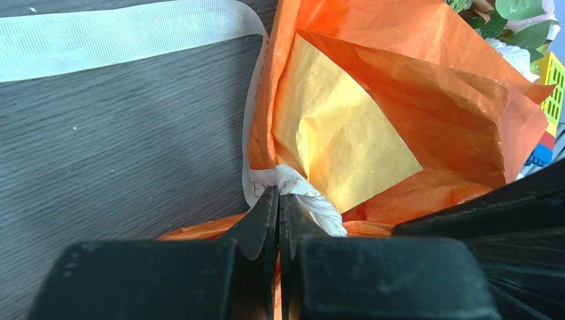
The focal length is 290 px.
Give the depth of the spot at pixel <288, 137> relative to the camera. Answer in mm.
136
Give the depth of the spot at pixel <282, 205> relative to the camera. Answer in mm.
120
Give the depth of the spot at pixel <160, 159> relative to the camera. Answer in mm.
158
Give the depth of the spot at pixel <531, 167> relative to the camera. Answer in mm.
373
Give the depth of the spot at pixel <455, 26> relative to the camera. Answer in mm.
179
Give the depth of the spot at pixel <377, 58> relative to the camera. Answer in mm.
148
